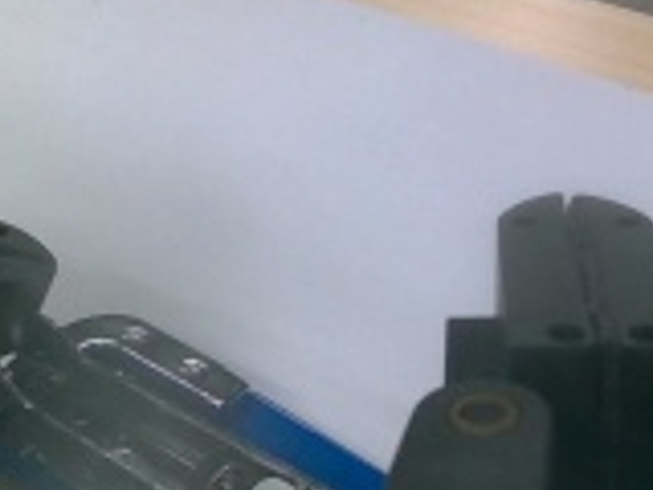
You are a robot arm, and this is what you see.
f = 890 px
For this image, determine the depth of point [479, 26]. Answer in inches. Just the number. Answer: 15.3
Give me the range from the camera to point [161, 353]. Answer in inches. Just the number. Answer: 8.0
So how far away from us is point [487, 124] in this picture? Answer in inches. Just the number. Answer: 11.5
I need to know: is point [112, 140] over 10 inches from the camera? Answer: Yes
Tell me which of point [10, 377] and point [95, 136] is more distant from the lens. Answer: point [95, 136]
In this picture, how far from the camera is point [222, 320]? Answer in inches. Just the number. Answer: 9.2
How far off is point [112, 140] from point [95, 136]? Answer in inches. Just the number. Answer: 0.3
